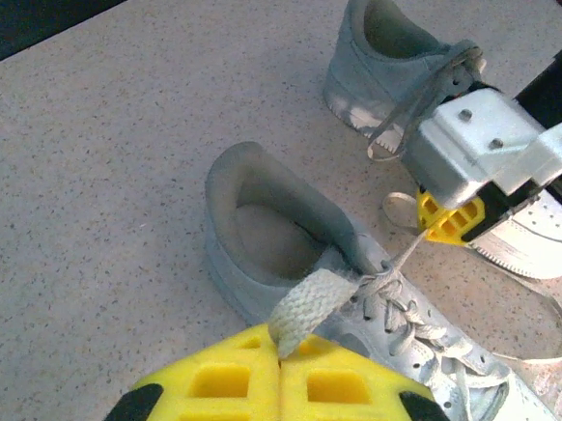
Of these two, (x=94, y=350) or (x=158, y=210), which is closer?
(x=94, y=350)

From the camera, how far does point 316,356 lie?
0.07 m

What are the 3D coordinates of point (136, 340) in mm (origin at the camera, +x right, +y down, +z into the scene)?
(-104, 94, 269)

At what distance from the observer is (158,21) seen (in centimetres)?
46.6

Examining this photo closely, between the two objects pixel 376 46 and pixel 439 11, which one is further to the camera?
pixel 439 11

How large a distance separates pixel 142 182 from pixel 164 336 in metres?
0.14

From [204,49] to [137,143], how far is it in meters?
0.16

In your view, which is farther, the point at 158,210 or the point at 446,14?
the point at 446,14

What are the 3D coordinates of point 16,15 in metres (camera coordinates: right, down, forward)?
(-0.293, -0.216, 0.410)

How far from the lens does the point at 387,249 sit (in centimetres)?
31.8

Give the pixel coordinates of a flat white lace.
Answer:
(310, 307)

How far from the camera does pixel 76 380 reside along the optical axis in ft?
0.83

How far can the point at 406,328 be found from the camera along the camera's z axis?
7.54 inches

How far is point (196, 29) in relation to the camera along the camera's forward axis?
462mm

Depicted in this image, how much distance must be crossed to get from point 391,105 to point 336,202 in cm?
9.6

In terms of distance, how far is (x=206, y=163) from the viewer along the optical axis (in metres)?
0.35

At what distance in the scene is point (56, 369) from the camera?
0.839 feet
